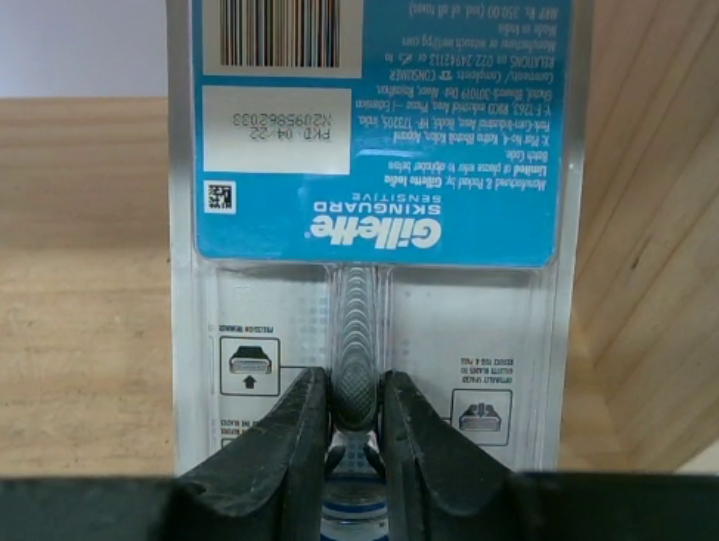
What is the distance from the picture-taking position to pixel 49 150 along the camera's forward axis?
0.830 feet

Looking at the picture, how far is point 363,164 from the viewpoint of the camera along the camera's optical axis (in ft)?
0.406

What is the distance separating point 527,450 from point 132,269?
151 mm

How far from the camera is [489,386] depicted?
0.142 m

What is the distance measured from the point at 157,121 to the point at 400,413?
21.1cm

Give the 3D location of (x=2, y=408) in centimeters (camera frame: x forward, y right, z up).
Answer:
(17.7, -11.1, -4.3)

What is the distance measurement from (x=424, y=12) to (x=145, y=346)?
0.137 metres

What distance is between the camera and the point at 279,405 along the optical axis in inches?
4.48

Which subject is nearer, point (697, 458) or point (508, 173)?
point (508, 173)

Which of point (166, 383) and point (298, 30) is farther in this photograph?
point (166, 383)

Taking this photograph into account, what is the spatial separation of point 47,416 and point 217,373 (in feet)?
0.239

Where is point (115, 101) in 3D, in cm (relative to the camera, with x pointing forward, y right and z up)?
(27.7, -11.5, 8.0)

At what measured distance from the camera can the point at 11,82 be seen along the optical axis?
13.65 inches

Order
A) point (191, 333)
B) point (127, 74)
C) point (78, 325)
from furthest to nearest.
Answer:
point (127, 74)
point (78, 325)
point (191, 333)

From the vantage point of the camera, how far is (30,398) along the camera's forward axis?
179 mm

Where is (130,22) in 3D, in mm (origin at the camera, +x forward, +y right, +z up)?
(332, -129, 139)

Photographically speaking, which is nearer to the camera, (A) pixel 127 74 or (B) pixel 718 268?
(B) pixel 718 268

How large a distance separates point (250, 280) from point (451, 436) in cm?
6.3

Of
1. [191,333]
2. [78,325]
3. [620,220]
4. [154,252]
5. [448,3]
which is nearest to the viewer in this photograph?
[448,3]

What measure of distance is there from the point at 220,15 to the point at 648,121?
0.116 m

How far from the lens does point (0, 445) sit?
6.66 inches

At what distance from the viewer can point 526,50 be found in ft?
0.389

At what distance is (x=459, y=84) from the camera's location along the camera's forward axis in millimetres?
120
